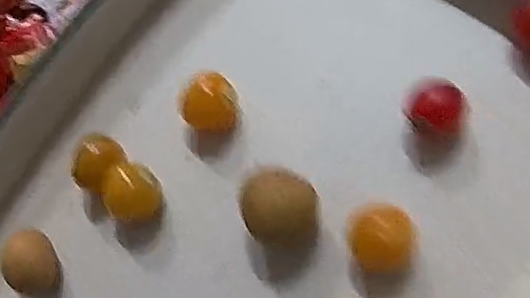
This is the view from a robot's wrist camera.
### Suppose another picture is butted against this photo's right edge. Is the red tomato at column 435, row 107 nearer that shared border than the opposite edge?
yes

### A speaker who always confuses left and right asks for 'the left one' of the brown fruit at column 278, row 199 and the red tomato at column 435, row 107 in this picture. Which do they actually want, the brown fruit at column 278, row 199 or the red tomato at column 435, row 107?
the red tomato

